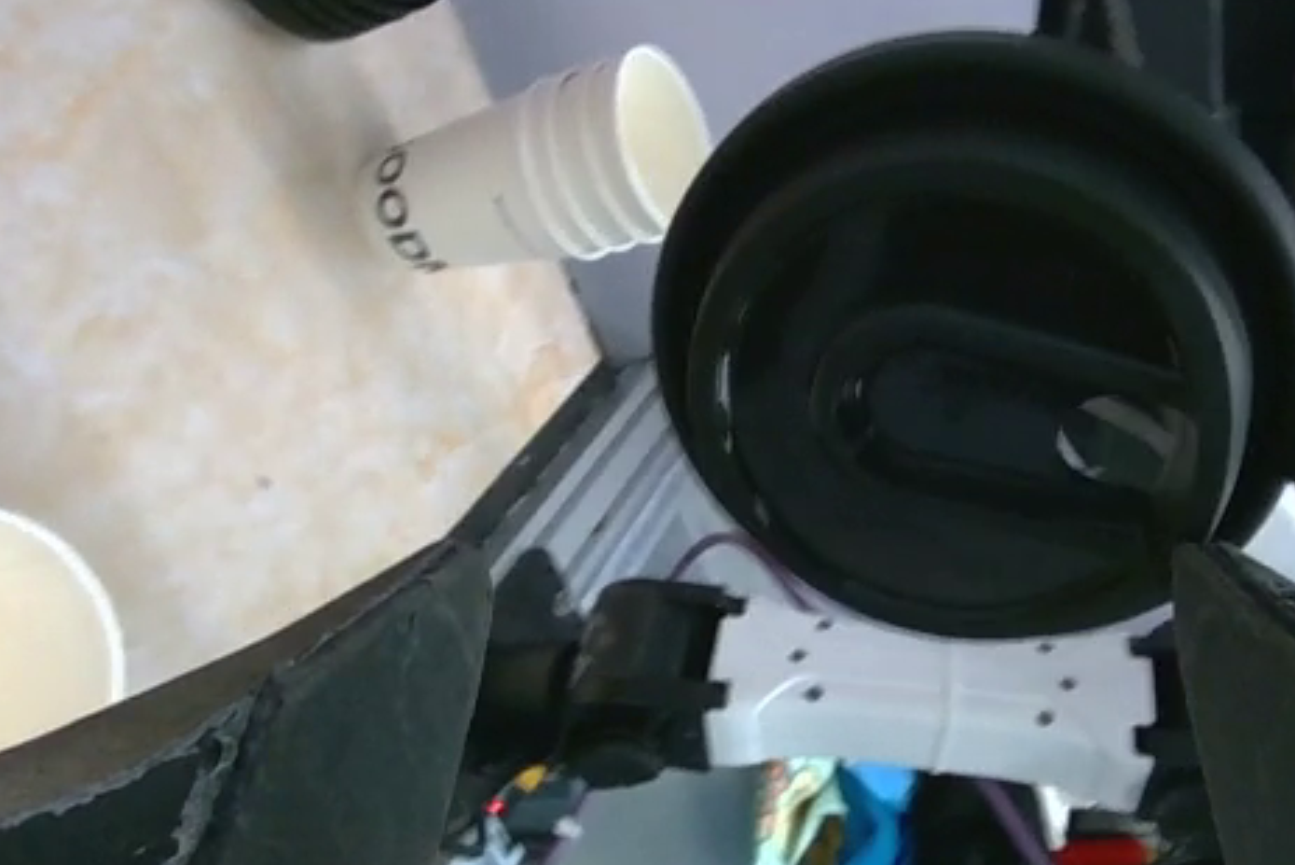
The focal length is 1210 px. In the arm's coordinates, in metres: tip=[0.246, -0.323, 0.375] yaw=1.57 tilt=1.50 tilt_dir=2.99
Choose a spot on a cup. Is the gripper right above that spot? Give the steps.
Cup: pixel (555, 177)
Where the gripper would land: left of the image
Error right in the image ≈ 0.205 m
Error up in the image ≈ 0.308 m
Image right, in the arm's axes = (cos(yaw), sin(yaw)) = (cos(1.57), sin(1.57)) = (0.001, 1.000)
Image up, in the arm's axes = (-sin(yaw), cos(yaw)) = (-1.000, 0.001)
Move = error right × image right + error up × image up = 0.205 × (0.001, 1.000) + 0.308 × (-1.000, 0.001) = (-0.308, 0.205) m
New position = tip + move = (0.246, -0.323) + (-0.308, 0.205) = (-0.062, -0.118) m
Distance to move = √((-0.308)² + 0.205²) = 0.370 m
Lined up (within 0.02 m)? 0.370 ≥ 0.02, so no
